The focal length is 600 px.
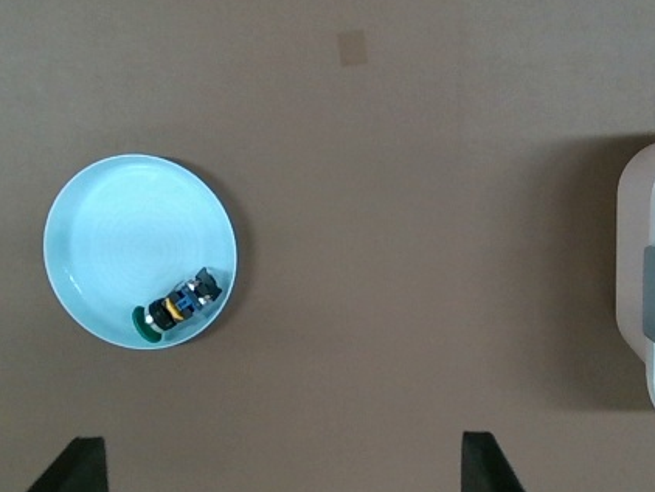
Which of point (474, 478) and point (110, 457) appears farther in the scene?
point (110, 457)

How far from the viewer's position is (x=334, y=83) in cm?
53.2

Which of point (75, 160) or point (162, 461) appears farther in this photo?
point (162, 461)

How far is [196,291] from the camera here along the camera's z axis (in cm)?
54.3

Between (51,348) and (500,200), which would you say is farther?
(51,348)

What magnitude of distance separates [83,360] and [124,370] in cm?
4.3

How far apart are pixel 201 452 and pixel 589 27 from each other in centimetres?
53.8

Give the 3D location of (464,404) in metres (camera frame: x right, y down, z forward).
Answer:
(0.131, 0.150, 0.579)

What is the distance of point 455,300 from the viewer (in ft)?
1.84

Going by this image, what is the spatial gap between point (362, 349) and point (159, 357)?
0.653ft

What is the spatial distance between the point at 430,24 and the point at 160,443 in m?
0.48

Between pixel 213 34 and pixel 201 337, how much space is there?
28.4 centimetres

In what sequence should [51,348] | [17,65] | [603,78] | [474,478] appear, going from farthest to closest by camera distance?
[51,348], [17,65], [603,78], [474,478]

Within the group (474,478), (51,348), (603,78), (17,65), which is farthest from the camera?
(51,348)

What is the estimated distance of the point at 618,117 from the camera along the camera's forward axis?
0.52m

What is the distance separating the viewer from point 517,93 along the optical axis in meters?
0.52

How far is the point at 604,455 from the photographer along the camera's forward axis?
57.8cm

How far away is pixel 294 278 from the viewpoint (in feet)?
1.86

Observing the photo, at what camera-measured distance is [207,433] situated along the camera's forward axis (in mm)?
605

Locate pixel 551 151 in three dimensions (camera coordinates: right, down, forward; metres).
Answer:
(0.199, -0.084, 0.530)

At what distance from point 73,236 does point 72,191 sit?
46 millimetres

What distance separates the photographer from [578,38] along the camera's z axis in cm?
51.0

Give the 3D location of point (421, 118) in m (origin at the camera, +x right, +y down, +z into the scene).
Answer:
(0.084, -0.114, 0.533)
